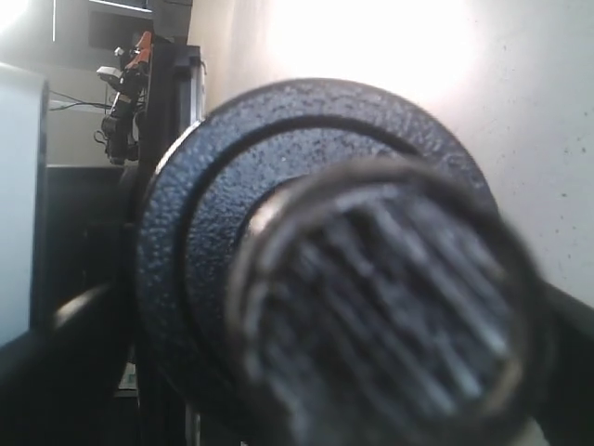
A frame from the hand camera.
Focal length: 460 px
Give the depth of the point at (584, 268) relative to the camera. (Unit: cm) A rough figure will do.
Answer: 15 centimeters.
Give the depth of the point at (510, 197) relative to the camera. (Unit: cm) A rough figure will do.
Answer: 18 centimeters.
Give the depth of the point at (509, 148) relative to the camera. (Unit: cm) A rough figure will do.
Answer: 18 centimeters.
